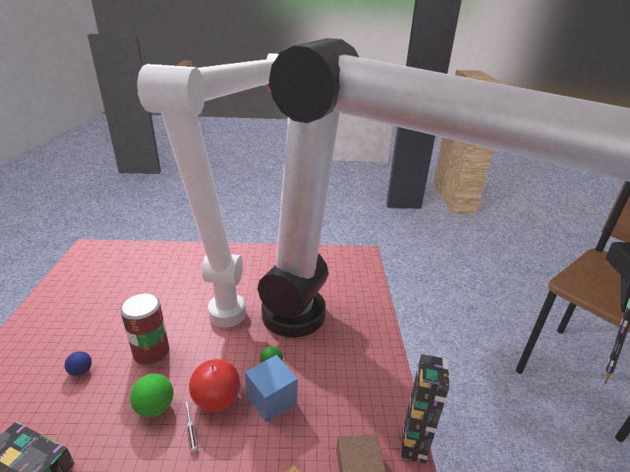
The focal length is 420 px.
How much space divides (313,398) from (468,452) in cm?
99.6

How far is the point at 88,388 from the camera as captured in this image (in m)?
0.729

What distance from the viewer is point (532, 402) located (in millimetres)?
1615

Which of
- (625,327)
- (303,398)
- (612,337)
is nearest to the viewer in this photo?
(625,327)

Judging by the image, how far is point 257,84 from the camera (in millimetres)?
778

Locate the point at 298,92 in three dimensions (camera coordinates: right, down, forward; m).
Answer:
(-0.024, -0.204, 0.592)

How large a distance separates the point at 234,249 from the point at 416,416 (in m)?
0.671

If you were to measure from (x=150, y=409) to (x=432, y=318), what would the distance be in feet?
5.193

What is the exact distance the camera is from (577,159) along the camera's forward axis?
0.498 meters

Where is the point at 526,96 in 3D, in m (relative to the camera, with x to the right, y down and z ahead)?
(0.257, -0.170, 0.506)

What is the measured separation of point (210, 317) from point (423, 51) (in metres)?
2.149

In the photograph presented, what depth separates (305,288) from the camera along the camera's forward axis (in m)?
0.794

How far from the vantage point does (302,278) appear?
79.9cm

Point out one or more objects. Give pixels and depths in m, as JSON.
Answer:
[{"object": "ball", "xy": [78, 363], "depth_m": 0.729}, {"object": "can", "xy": [145, 329], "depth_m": 0.727}, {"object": "box", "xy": [424, 407], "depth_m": 0.572}, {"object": "block", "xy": [271, 388], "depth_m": 0.667}]

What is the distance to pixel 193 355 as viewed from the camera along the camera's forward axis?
31.43 inches

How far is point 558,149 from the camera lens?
1.637ft

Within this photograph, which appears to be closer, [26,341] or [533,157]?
[533,157]

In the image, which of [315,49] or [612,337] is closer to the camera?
[315,49]
